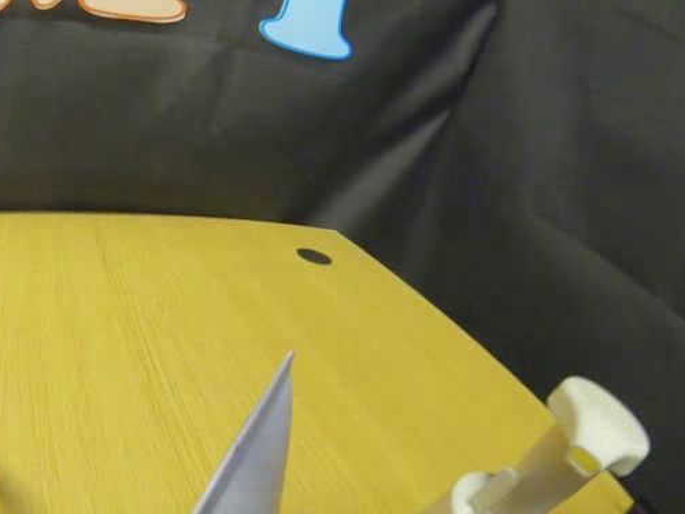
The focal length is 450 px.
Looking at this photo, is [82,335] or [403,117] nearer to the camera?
[82,335]

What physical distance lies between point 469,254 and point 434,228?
10.5cm

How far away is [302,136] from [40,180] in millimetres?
417

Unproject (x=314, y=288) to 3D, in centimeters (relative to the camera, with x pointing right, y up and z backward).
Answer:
(-3.4, -4.4, -53.9)

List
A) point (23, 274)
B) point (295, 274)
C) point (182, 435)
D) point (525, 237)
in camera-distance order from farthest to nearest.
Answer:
point (525, 237)
point (295, 274)
point (23, 274)
point (182, 435)

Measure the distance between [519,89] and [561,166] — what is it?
19.7 cm

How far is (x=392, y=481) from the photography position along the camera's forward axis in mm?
266

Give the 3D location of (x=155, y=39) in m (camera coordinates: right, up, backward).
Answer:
(-0.220, 0.360, -0.503)

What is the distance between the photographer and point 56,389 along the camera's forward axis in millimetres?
235

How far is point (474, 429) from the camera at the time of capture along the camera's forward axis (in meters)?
0.365

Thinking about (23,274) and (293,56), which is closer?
(23,274)

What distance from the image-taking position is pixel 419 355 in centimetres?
46.4

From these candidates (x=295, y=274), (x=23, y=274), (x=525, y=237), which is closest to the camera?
(x=23, y=274)

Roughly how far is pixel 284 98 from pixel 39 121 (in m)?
0.368

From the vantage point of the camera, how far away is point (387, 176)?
888mm

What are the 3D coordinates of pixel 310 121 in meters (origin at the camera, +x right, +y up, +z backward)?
(-0.041, 0.262, -0.715)

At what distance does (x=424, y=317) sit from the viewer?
1.878ft

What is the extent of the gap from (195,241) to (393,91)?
1.648 feet

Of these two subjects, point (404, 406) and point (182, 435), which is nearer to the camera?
point (182, 435)

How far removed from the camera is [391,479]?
0.268m

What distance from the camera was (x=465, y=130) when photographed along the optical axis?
890 millimetres

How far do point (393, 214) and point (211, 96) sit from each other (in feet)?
1.599

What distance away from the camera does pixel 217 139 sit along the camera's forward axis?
63.5cm
